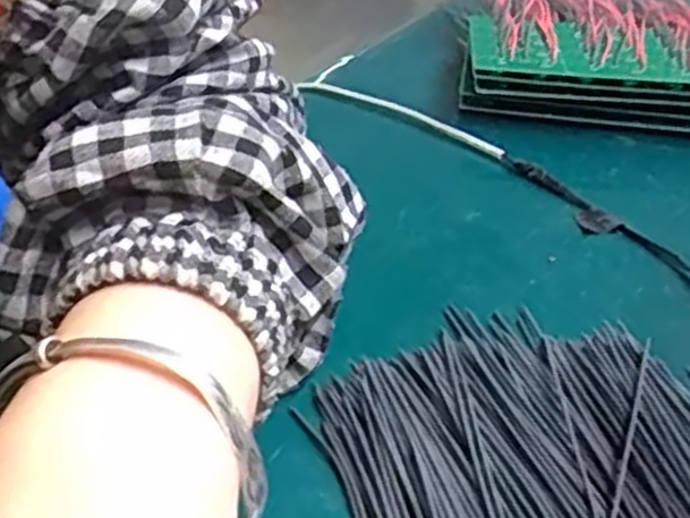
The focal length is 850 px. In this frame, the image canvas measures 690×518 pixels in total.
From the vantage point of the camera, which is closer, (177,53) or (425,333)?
(177,53)

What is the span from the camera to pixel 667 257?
0.336 m

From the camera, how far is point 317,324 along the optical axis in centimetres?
26.0

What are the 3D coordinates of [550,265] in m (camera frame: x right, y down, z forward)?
(0.081, 0.003, 0.332)

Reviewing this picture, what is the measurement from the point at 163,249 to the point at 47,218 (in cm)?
4.2

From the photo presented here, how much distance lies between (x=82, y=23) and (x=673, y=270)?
0.233 m

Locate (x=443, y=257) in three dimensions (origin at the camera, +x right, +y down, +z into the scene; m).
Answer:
(0.039, 0.000, 0.338)

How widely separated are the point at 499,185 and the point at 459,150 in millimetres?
40

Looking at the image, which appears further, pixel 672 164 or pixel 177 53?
pixel 672 164

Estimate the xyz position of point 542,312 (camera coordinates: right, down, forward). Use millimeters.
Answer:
(71, 19, 303)

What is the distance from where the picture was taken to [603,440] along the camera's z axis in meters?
0.246

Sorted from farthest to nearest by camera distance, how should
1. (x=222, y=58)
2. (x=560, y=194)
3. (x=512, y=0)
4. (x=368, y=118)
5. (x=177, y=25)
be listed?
1. (x=512, y=0)
2. (x=368, y=118)
3. (x=560, y=194)
4. (x=222, y=58)
5. (x=177, y=25)

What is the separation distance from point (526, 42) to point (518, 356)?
0.240m

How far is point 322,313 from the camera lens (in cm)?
25.7

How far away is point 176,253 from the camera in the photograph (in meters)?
0.214

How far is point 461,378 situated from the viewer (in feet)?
0.898

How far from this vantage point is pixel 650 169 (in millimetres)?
417

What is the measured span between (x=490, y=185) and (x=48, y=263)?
21.7 cm

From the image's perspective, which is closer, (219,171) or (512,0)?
(219,171)

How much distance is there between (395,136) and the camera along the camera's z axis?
1.467 ft

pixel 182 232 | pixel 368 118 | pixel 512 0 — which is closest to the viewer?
pixel 182 232

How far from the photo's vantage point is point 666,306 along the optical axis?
1.040 ft

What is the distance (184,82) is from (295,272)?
7.6cm
